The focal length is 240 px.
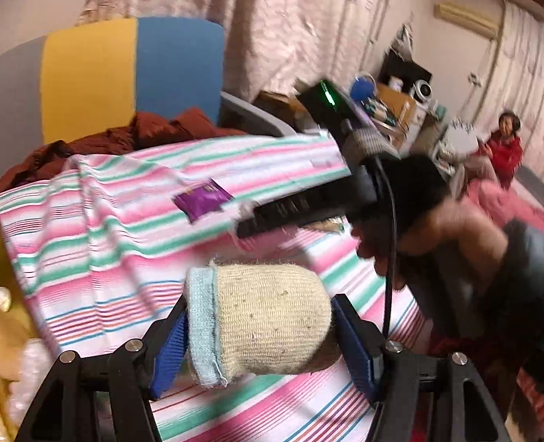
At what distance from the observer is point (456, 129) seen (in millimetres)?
1999

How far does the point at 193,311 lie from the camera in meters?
0.095

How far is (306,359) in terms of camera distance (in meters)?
0.096

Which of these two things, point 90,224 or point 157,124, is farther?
point 157,124

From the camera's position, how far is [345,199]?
0.136 meters

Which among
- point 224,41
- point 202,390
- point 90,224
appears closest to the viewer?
point 202,390

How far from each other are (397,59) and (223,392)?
2.617m

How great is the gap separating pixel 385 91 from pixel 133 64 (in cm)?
198.6

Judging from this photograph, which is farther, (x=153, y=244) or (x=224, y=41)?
(x=224, y=41)

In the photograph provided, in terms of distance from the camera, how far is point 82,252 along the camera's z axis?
0.214 metres

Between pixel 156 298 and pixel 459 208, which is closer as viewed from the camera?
pixel 459 208

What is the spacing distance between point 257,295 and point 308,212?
66mm

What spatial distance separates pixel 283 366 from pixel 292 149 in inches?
20.49

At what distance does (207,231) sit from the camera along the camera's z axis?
0.297 m

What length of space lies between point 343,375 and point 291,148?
488mm

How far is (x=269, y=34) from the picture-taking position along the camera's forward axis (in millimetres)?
869

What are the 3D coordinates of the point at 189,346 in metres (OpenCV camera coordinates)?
(-0.035, 0.054, 0.091)

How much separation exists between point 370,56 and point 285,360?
225.6 cm

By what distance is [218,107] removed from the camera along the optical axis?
95.9 cm

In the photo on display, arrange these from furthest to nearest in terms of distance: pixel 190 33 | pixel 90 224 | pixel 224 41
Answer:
pixel 224 41, pixel 190 33, pixel 90 224

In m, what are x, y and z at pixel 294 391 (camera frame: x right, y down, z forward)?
(0.020, 0.139, 0.164)

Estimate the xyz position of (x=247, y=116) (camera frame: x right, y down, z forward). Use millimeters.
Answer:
(-88, -387, 848)

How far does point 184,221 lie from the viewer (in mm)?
301
